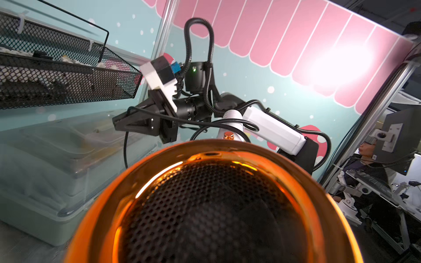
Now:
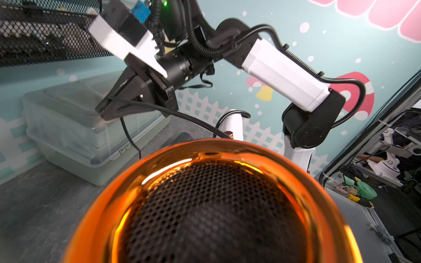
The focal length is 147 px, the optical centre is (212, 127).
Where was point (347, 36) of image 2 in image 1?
[301, 99]
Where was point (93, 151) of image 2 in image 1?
[64, 200]
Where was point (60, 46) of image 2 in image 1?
[63, 91]
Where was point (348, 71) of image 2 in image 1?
[306, 124]
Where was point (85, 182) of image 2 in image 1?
[39, 243]
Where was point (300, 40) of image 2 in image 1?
[268, 98]
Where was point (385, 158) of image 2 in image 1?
[343, 197]
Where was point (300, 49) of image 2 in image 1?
[269, 104]
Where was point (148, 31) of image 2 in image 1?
moved
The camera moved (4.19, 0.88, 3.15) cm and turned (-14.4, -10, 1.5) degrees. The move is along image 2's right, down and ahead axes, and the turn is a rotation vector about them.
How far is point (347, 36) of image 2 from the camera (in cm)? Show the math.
Same point in image 1: (301, 99)
Lens distortion: small, but non-square pixels can throw off triangulation
Estimated depth ~ 51.8 cm
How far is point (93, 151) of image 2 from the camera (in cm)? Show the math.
Same point in image 1: (64, 200)
Lens distortion: small
Without the rotation = (64, 200) rotated by (14.4, 10, -1.5) degrees = (118, 155)
Disparity in x = 118 - 93 = 25 px
Pixels from centre = 118 - 212 = -94 px
Depth = (focal length * move right - pixels from centre * move ahead) / disparity = (147 * 4.19 - (-94) * 3.15) / 25 = (615.93 - (-296.1)) / 25 = 912.03 / 25 = 36.5 cm
